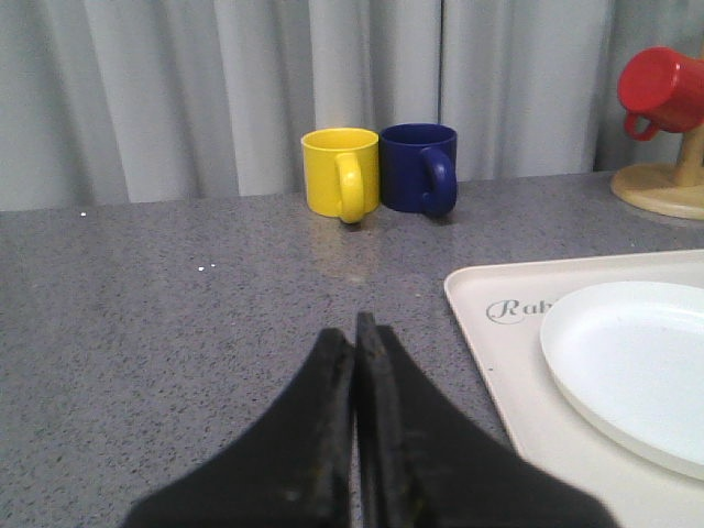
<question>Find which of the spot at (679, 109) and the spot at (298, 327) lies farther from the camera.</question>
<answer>The spot at (679, 109).</answer>
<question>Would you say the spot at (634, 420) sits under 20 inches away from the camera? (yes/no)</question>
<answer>Yes.</answer>
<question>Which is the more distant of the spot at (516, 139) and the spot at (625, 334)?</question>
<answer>The spot at (516, 139).</answer>
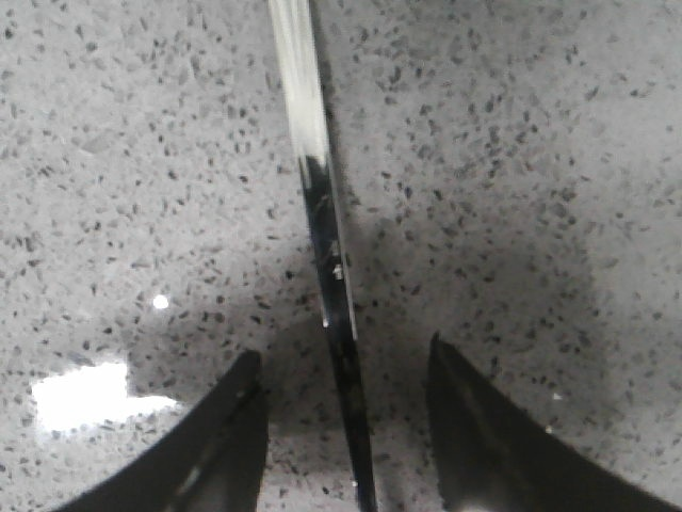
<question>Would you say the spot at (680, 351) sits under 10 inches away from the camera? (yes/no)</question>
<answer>Yes.</answer>
